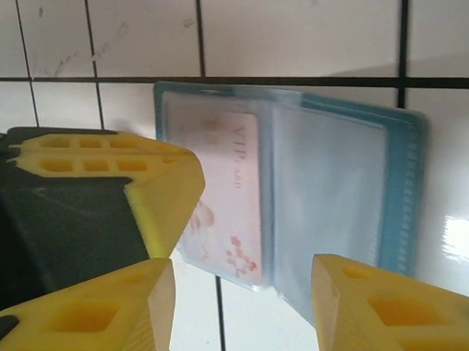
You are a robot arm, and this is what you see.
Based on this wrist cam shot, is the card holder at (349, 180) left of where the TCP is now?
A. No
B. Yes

A

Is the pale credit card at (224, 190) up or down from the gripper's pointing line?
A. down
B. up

A

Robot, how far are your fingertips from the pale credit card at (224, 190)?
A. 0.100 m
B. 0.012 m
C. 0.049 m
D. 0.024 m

A

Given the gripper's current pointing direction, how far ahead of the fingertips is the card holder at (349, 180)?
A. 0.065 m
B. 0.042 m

A

